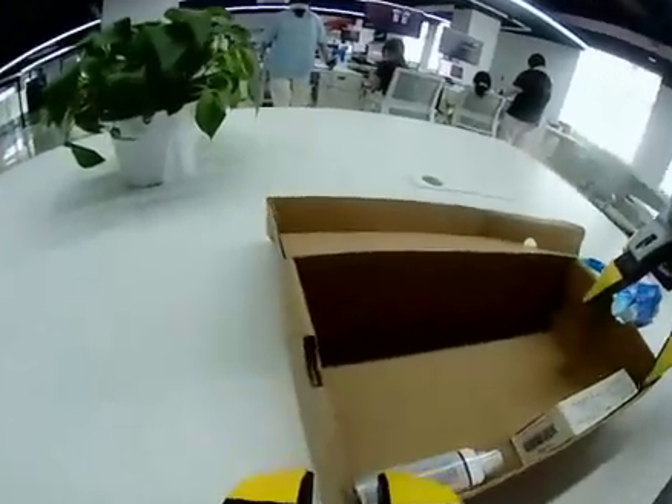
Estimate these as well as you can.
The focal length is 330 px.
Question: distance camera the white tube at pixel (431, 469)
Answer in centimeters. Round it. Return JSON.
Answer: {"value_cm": 15}

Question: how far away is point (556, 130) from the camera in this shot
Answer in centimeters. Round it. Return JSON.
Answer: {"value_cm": 348}

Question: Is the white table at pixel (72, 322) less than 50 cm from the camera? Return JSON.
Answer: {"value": true}

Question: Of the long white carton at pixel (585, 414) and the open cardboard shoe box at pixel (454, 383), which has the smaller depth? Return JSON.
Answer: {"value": "long white carton"}

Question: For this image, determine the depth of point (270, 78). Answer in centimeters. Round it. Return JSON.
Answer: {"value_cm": 245}

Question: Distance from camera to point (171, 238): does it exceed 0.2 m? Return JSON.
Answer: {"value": true}

